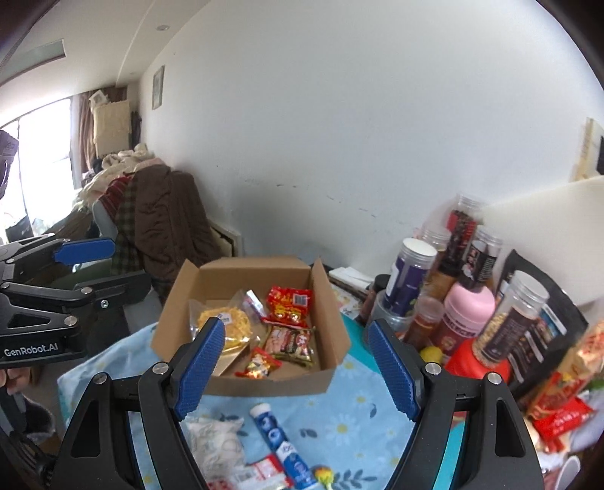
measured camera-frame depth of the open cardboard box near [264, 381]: 27.0 centimetres
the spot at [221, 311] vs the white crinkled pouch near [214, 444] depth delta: 15.6 centimetres
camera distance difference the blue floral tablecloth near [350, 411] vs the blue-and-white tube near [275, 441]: 6.7 centimetres
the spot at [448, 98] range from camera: 31.1 centimetres
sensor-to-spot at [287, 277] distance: 48.1 centimetres
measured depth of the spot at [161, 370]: 6.7 centimetres
